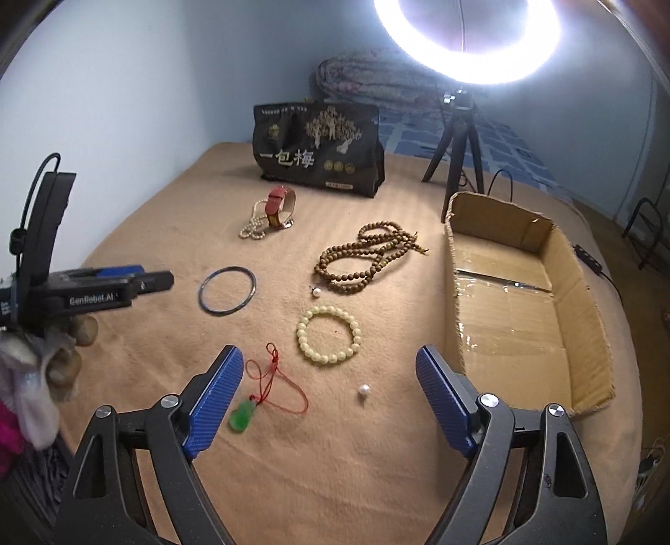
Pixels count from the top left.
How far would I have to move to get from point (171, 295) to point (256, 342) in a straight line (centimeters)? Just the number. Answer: 14.2
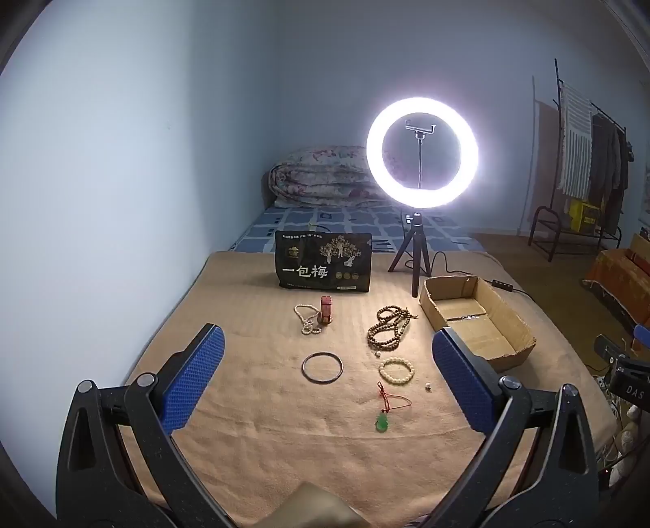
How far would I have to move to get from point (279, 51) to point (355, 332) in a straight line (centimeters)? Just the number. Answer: 184.7
